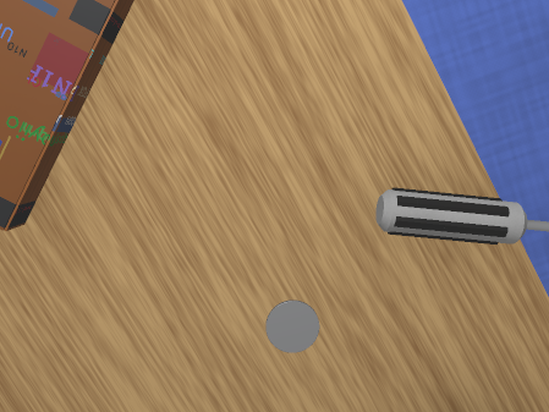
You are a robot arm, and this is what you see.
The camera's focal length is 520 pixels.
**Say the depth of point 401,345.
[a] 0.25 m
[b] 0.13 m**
a

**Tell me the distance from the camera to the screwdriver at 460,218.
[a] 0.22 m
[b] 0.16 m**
a

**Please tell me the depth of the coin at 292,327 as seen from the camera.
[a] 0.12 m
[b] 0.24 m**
b

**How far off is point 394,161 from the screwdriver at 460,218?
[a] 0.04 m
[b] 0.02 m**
a

